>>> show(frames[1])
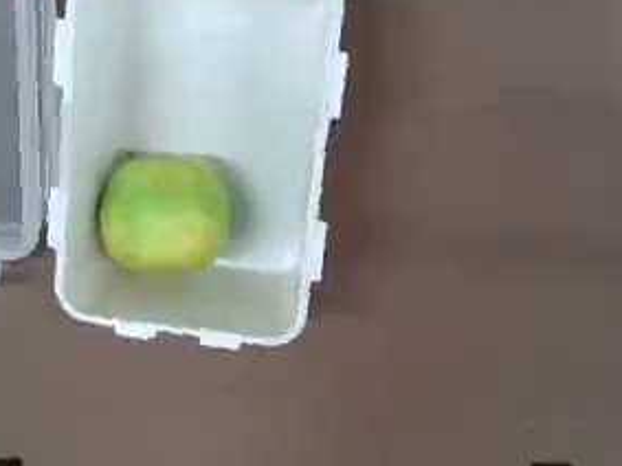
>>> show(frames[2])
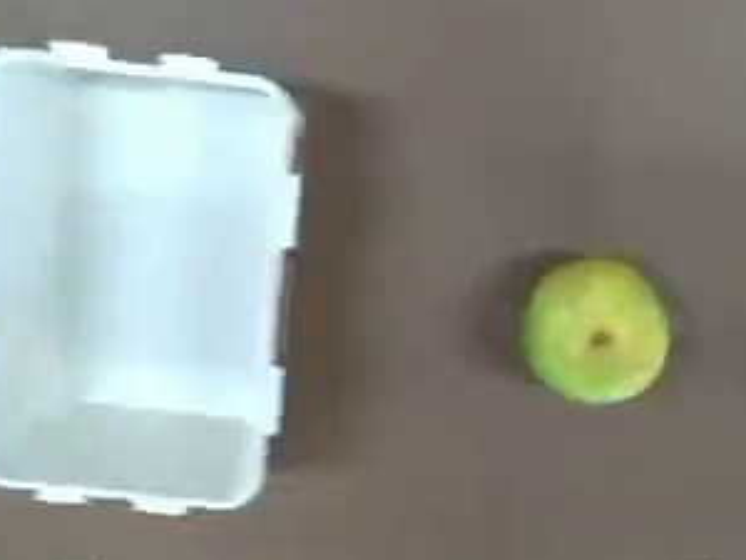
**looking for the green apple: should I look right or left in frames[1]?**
Left

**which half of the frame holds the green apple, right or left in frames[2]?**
Right

